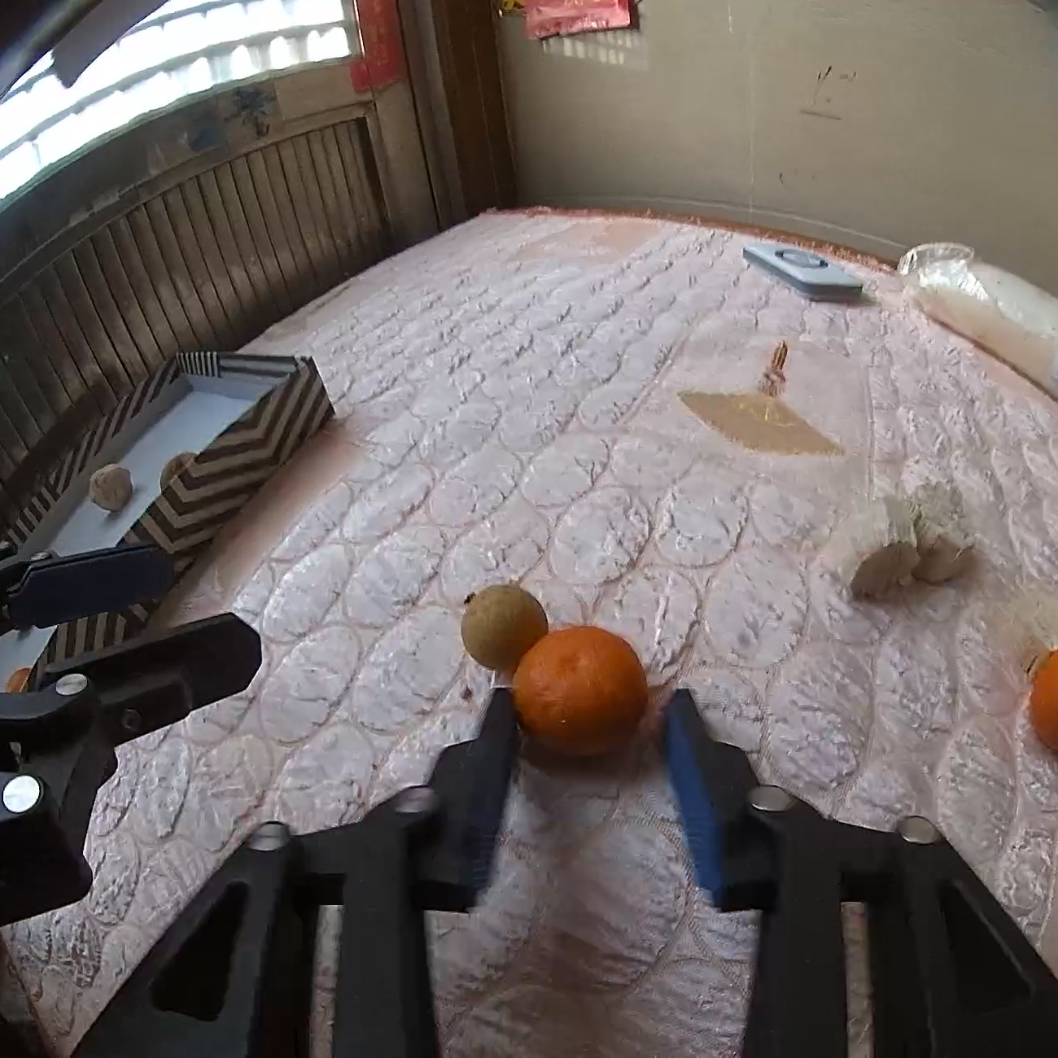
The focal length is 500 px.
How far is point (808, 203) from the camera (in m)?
0.461
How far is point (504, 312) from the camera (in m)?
0.284
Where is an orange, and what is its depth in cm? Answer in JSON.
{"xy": [579, 684], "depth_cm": 10.3}
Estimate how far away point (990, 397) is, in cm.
20.9
